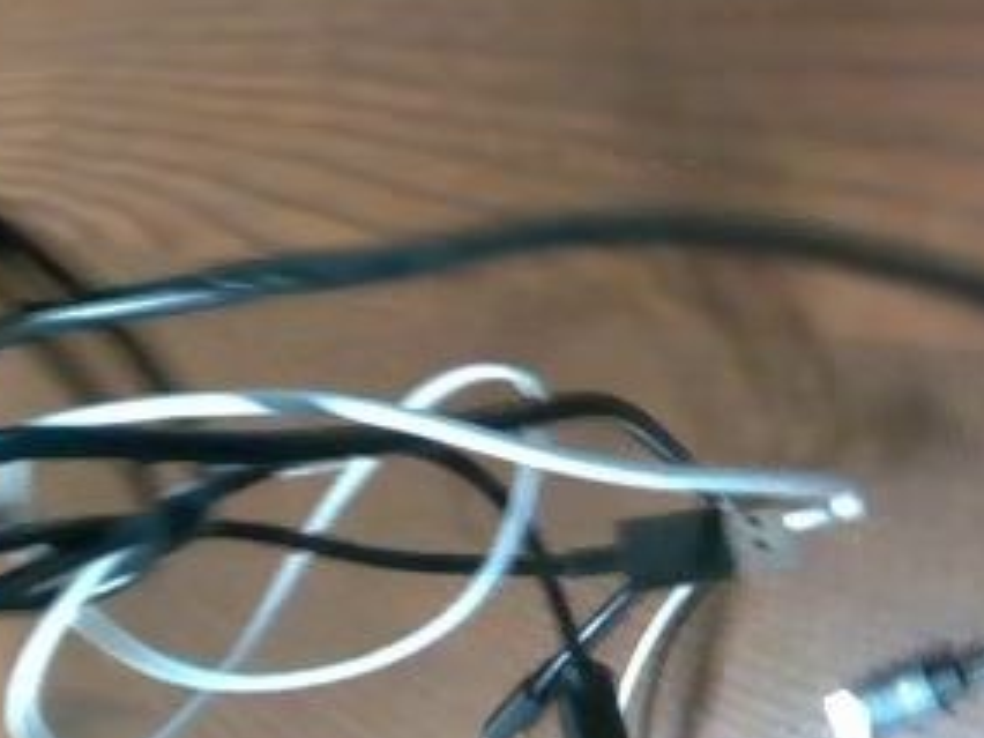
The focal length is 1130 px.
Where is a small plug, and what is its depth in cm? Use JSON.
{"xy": [912, 687], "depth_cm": 24.8}
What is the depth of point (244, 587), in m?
0.412
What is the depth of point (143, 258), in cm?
47.2
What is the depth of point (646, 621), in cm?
29.5
